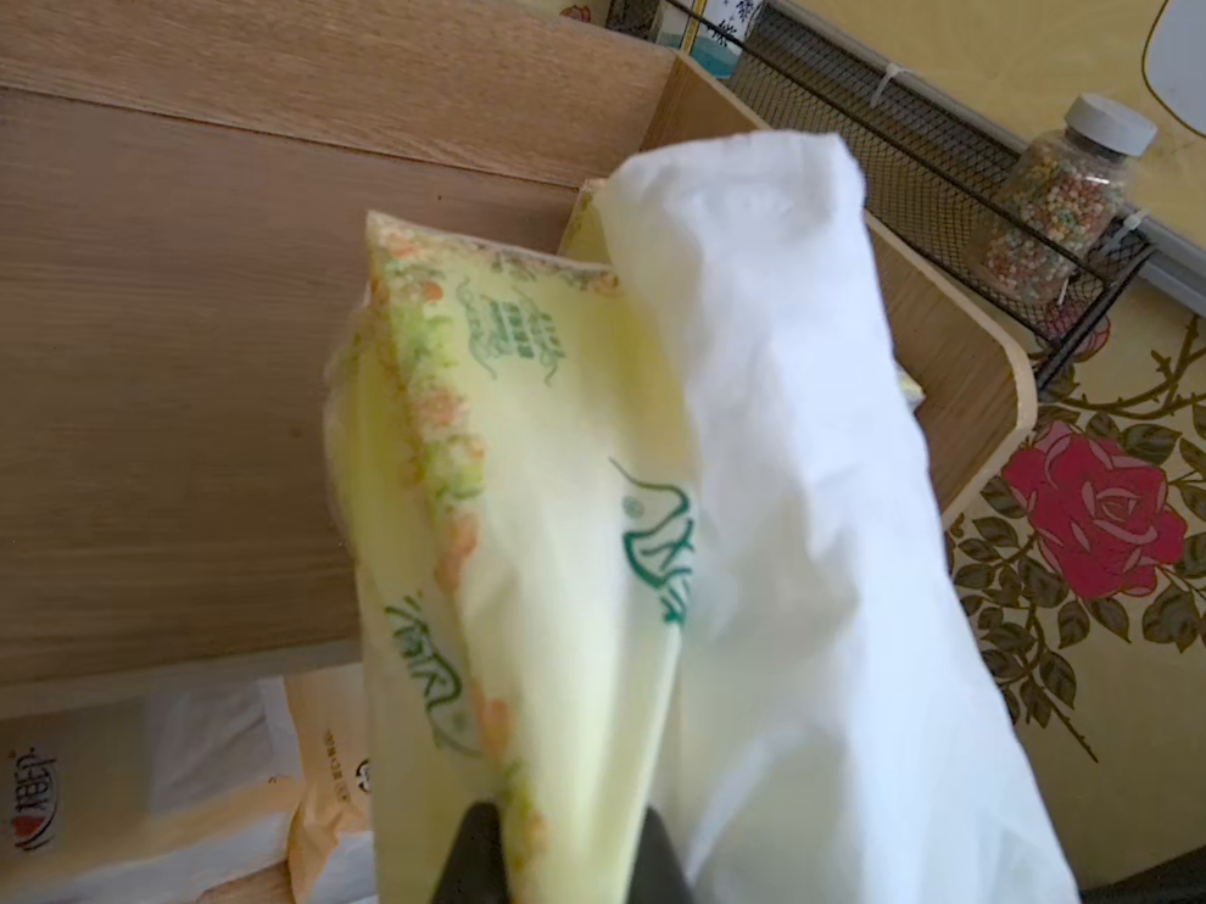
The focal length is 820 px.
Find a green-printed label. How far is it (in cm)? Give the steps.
Position in the image: (658, 546)
Endpoints: (653, 483), (667, 622)
Apparent span = sqrt((667 - 653)^2 + (622 - 483)^2) = 140 px
Actual span: about 1.7 cm
Depth = focal length * actual span / apparent span = 820 * 1.7 / 140 = 10.0 cm
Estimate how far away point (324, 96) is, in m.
0.366
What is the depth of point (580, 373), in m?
0.117
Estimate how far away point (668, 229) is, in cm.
11.6
